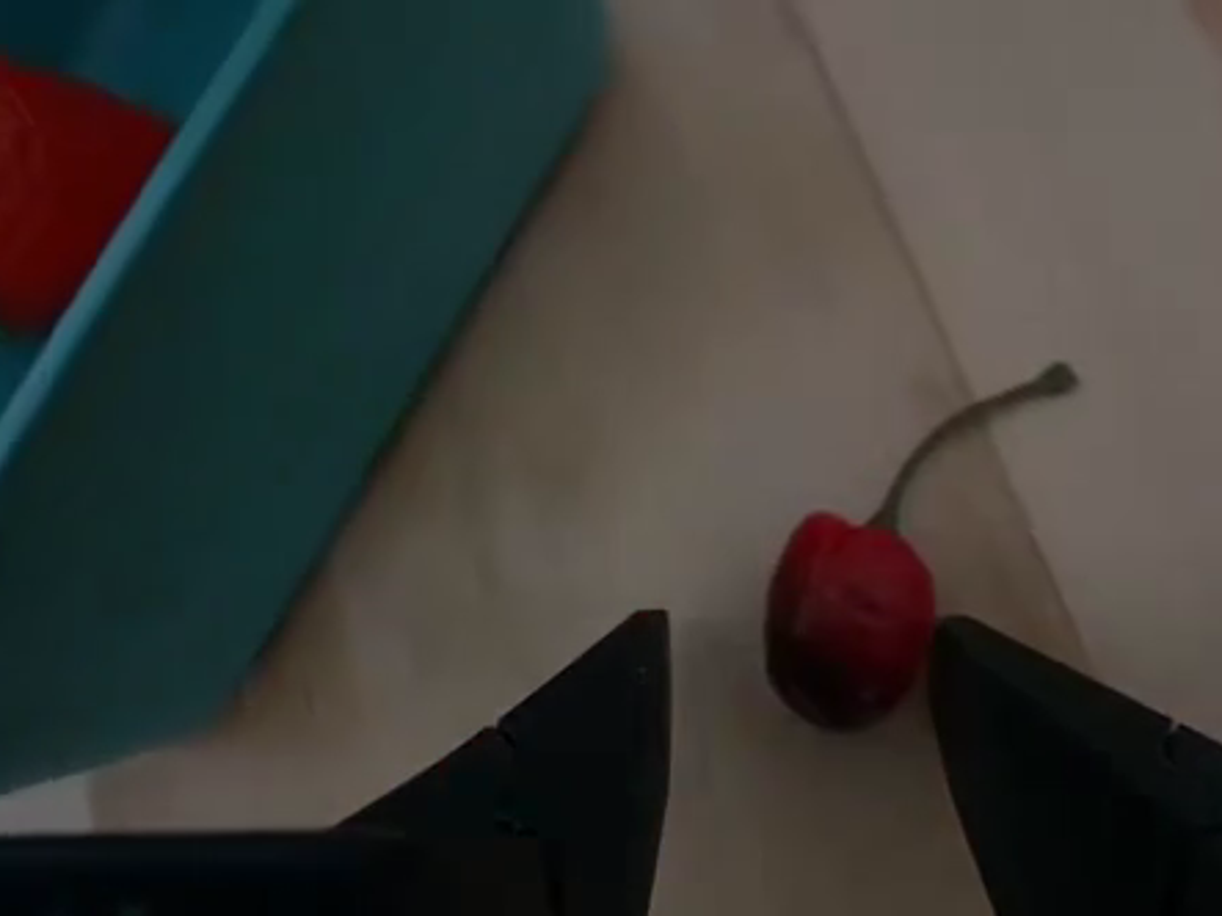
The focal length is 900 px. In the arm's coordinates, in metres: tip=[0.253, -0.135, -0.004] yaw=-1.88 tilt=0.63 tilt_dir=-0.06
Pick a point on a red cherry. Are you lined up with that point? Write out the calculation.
Red cherry: pixel (845, 613)
Where the gripper would land, going straight down: (803, 662)
Offset right in the image ≈ 0.006 m
Offset up in the image ≈ 0.005 m
Image right, in the arm's axes = (cos(yaw), sin(yaw)) = (cos(-1.88), sin(-1.88)) = (-0.304, -0.953)
Image up, in the arm's axes = (-sin(yaw), cos(yaw)) = (0.953, -0.304)
Move = offset right × image right + offset up × image up = 0.006 × (-0.304, -0.953) + 0.005 × (0.953, -0.304) = (0.003, -0.007) m
Goal = tip + move = (0.253, -0.135) + (0.003, -0.007) = (0.256, -0.142) m
Distance to move = √(0.003² + (-0.007)²) = 0.008 m
Lined up (within 0.02 m)? 0.008 < 0.02, so yes
